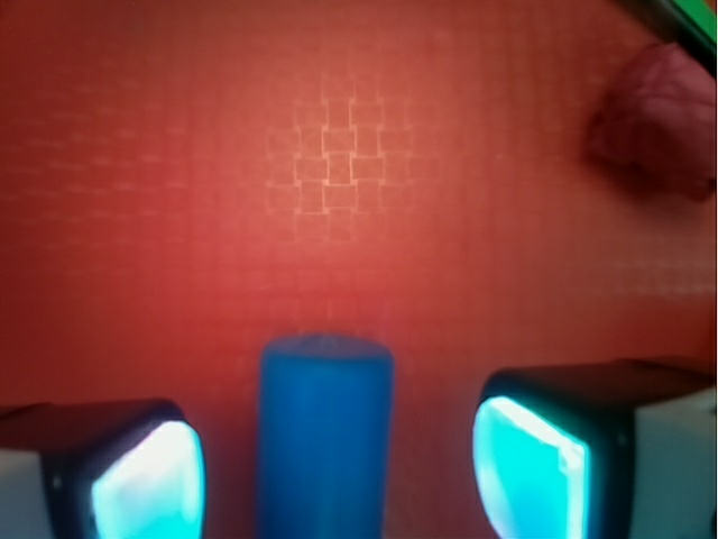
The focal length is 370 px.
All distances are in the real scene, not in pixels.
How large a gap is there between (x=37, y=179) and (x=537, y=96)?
0.153 m

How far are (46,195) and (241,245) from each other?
0.205 feet

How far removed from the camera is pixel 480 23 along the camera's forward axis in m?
0.105

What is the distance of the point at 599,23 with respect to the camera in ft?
0.344

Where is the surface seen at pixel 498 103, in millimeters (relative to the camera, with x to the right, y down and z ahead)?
(46, -50, 106)

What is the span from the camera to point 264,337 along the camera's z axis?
4.24 inches

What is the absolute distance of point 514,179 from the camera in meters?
0.107

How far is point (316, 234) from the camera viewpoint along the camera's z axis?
107mm

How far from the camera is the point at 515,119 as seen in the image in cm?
10.6

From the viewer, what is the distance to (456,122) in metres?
0.106

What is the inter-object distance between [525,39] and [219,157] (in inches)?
3.84

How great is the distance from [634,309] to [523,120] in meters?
0.067

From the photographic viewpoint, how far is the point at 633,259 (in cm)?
10.8

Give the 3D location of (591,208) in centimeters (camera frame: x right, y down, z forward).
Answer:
(7.5, -2.0, 10.7)

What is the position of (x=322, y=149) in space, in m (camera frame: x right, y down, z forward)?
(-0.005, -0.036, 0.106)

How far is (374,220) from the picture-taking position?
4.22 inches
